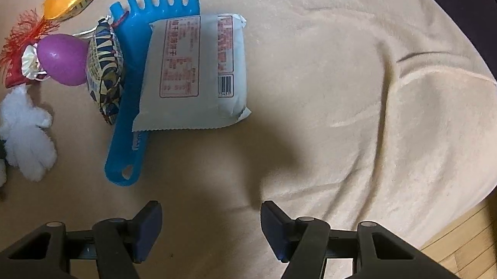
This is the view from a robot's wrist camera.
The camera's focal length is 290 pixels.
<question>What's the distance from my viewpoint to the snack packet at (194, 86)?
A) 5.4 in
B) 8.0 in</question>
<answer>B</answer>
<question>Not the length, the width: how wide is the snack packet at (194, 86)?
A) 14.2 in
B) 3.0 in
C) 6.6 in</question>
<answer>B</answer>
